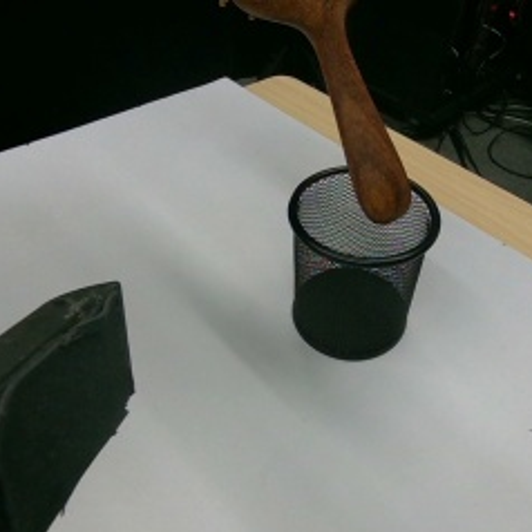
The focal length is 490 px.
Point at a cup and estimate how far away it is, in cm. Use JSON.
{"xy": [358, 242], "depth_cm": 32.8}
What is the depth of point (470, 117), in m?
1.849
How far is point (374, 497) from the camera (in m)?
0.267
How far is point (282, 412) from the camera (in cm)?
30.0
